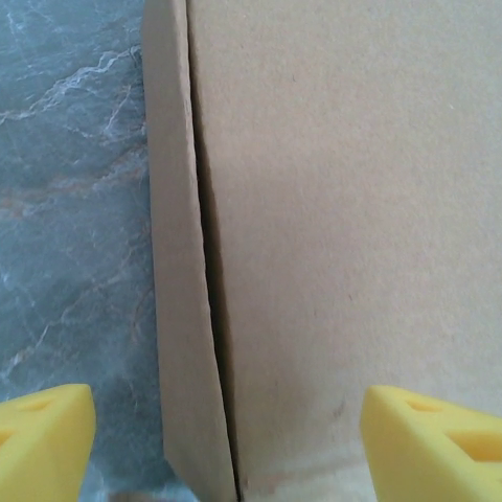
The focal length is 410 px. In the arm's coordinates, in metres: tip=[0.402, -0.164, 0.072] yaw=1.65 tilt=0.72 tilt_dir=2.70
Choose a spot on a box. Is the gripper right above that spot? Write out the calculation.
Box: at (356, 183)
Going straight down, the gripper lands at: (212, 397)
Error right in the picture: about 0.045 m
Error up in the picture: about 0.059 m
Picture right, in the arm's axes = (cos(yaw), sin(yaw)) = (cos(1.65), sin(1.65)) = (-0.079, 0.997)
Picture up, in the arm's axes = (-sin(yaw), cos(yaw)) = (-0.997, -0.079)
Move = error right * picture right + error up * picture up = 0.045 * (-0.079, 0.997) + 0.059 * (-0.997, -0.079) = (-0.062, 0.040) m
New position = tip + move = (0.402, -0.164) + (-0.062, 0.040) = (0.340, -0.124) m
Length of the move = sqrt((-0.062)^2 + 0.040^2) = 0.074 m
Lined up (within 0.02 m)? 0.074 >= 0.02, so no
